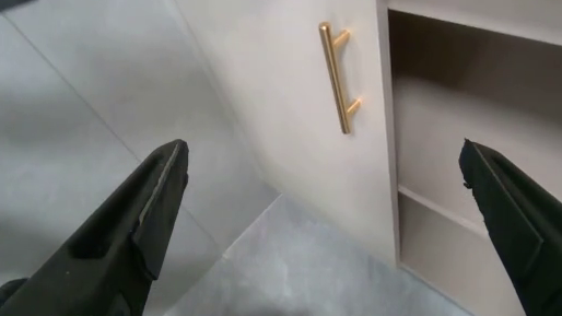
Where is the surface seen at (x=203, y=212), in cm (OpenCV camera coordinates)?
(-18.3, 13.1, 87.2)

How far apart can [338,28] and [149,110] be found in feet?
1.410

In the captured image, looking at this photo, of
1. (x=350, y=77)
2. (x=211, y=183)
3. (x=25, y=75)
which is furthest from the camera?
(x=211, y=183)

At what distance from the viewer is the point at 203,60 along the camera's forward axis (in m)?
0.637

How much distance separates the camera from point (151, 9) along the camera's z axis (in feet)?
1.884

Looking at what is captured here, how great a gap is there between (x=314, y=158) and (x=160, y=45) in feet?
1.042

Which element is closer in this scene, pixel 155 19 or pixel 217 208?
pixel 155 19

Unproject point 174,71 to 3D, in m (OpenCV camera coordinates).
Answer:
(-0.187, -0.153, 0.645)

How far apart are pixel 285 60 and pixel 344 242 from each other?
621 millimetres

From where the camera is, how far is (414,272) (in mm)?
730

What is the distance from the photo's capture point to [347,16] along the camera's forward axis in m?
0.313

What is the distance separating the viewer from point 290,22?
0.377 m

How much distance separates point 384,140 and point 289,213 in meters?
0.663

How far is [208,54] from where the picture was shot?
0.598 metres

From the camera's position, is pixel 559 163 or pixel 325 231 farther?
pixel 325 231

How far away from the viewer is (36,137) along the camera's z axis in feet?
1.841

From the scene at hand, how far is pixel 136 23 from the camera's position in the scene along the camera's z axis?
1.871ft

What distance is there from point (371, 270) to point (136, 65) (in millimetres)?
681

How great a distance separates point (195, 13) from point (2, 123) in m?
0.314

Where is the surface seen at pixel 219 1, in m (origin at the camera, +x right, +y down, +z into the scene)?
(-0.076, -0.195, 0.452)

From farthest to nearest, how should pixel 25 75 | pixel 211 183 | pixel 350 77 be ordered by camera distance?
pixel 211 183
pixel 25 75
pixel 350 77

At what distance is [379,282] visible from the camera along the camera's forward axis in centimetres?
84.3

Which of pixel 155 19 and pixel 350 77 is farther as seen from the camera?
pixel 155 19
